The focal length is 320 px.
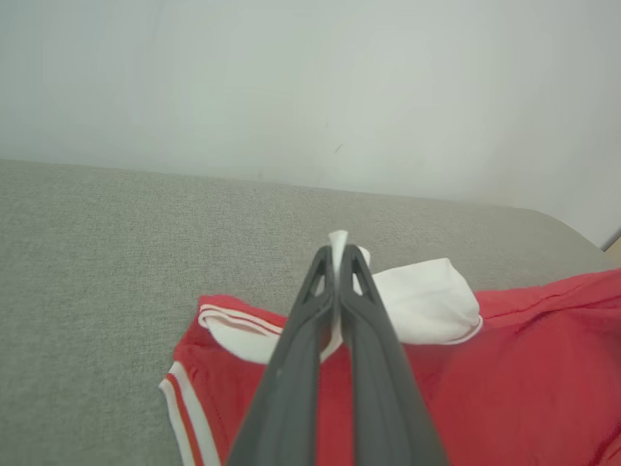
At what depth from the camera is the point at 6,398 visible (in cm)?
13.8

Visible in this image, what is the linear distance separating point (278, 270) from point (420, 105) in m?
0.437

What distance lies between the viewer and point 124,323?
180mm

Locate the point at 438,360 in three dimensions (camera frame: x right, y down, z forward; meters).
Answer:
(0.095, 0.095, 0.222)

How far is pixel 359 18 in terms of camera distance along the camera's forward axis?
0.431 metres

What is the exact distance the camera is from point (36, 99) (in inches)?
15.03

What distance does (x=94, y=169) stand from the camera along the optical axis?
12.54 inches

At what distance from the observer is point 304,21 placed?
1.364 feet

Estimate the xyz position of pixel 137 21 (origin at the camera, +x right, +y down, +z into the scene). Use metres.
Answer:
(-0.195, -0.239, 0.369)

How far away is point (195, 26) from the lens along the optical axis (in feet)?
1.270

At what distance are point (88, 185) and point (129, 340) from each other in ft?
0.578

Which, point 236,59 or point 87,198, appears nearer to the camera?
point 87,198

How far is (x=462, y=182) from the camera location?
2.217 ft

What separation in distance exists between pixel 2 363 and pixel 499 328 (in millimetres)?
334

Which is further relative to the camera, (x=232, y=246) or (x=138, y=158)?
(x=138, y=158)

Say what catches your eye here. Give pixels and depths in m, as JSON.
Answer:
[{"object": "pale wall", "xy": [332, 85], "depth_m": 0.474}]

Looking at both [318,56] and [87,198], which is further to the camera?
[318,56]

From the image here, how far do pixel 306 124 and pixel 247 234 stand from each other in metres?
0.285
